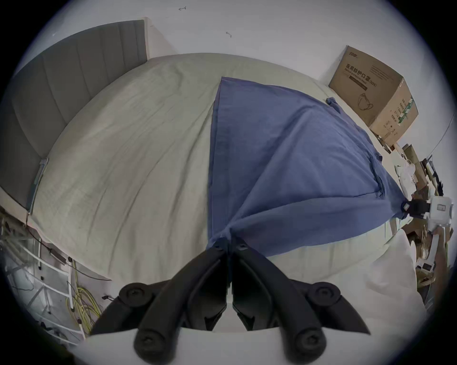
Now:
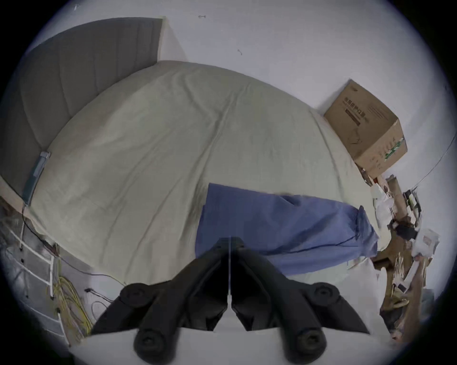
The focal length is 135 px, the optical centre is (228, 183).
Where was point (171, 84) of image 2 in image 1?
[162, 72]
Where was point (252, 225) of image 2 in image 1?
[268, 191]
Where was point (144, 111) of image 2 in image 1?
[134, 97]
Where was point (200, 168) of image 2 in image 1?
[194, 134]
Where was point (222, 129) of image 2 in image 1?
[218, 97]
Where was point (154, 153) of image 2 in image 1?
[143, 129]
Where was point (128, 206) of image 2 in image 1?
[112, 186]
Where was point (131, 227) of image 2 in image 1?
[115, 209]
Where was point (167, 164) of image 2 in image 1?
[157, 136]
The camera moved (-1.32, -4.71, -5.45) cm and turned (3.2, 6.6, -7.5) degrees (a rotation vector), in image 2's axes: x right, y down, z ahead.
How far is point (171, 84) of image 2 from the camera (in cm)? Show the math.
Same point in image 1: (162, 72)
Lens distortion: too large to triangulate
Estimated depth ≈ 41.5 cm
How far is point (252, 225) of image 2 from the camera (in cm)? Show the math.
Same point in image 1: (268, 191)
Lens distortion: small
Without the rotation = (268, 191) rotated by (-3.2, -6.6, 7.5) degrees = (250, 202)
Parallax in y = 202 - 225 = -23 px
Pixels from centre = 202 - 183 = 19 px
Depth = (focal length · move down - pixels from centre · move ahead) / parallax = (135 · (-4.71) - 19 · (-5.45)) / (-23) = (-635.85 - (-103.55)) / (-23) = -532.3 / (-23) = 23.1 cm
